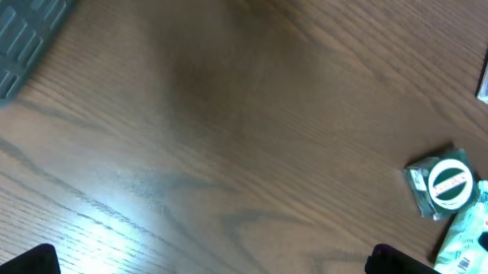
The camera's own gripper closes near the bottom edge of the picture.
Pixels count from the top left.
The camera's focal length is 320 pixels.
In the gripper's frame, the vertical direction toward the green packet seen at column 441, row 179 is down.
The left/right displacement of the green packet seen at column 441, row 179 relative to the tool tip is 0.256 metres to the right.
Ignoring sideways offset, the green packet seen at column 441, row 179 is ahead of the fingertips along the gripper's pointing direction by 0.232 metres.
